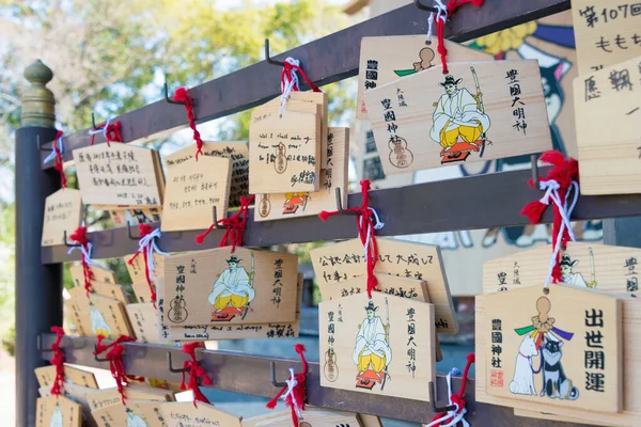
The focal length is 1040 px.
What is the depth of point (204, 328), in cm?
105.7
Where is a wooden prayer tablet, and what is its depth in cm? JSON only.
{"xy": [459, 115], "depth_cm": 86.4}
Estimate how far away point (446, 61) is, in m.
0.876
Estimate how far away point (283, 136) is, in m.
0.987
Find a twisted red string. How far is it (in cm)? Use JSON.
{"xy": [538, 207], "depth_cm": 80.7}
